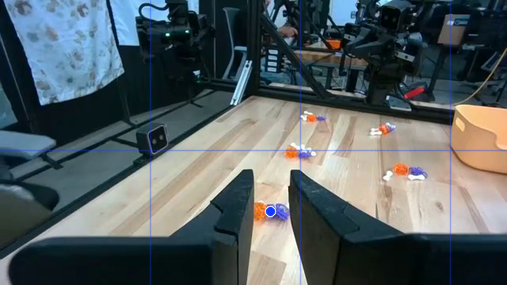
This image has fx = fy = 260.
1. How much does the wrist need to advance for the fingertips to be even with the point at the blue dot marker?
19 centimetres.
